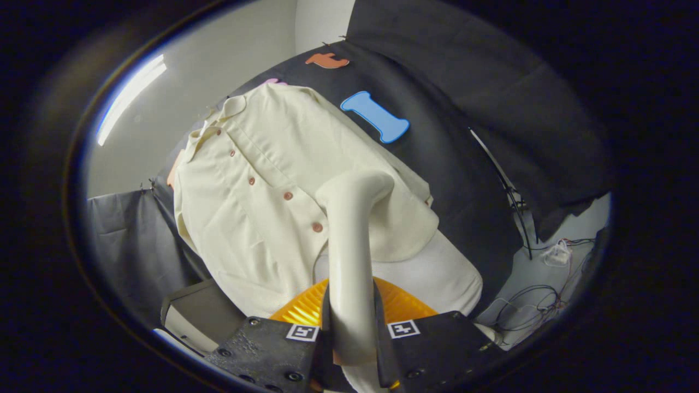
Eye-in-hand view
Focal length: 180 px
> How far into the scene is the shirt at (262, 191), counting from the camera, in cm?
26.1
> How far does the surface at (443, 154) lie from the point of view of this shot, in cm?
60.4
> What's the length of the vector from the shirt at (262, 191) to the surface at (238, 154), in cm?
11.9
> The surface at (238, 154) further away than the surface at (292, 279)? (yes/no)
yes
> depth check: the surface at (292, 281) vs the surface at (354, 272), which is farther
surface at (292, 281)
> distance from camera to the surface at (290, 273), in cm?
23.3
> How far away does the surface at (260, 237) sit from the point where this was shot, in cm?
25.0
